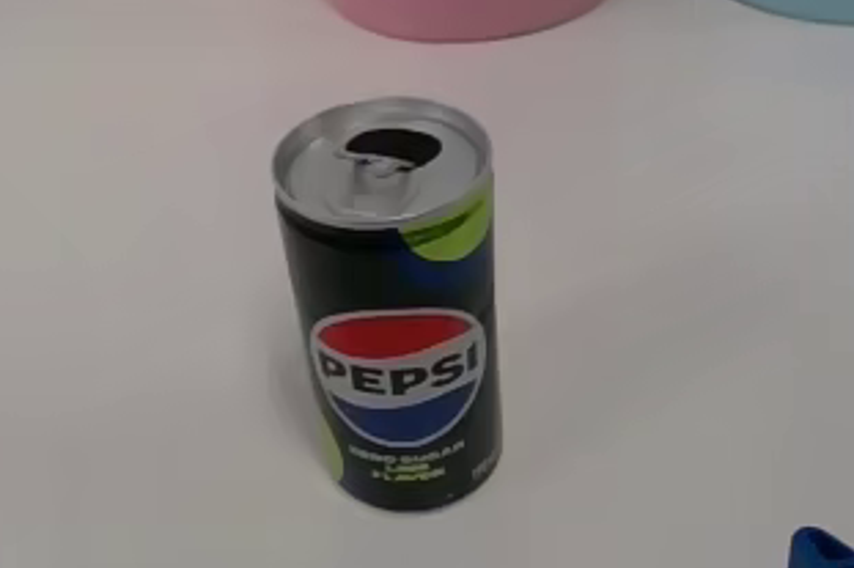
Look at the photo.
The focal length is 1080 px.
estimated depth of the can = 25.0 cm
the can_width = 4.9 cm
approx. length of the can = 11.2 cm
